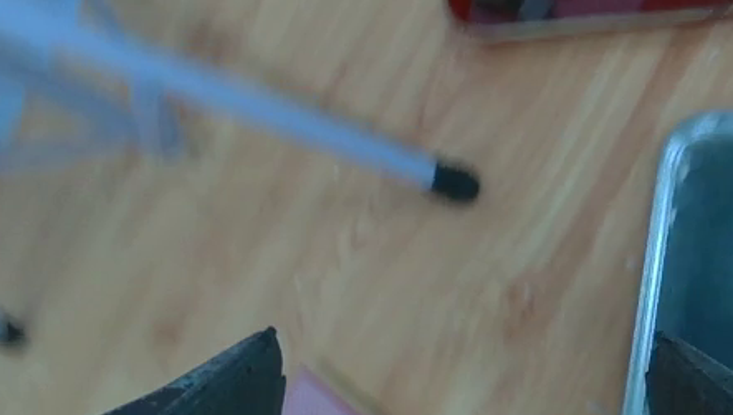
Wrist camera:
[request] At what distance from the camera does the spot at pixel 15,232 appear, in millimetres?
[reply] About 551 millimetres.
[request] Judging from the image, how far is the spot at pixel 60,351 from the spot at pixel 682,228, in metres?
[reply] About 0.397 metres apart.
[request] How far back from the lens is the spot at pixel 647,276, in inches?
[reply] About 11.8 inches.
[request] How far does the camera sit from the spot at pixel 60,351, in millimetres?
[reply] Maybe 492 millimetres.
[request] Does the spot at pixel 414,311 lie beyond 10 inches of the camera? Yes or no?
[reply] Yes.
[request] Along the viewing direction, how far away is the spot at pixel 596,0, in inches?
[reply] Roughly 14.0 inches.
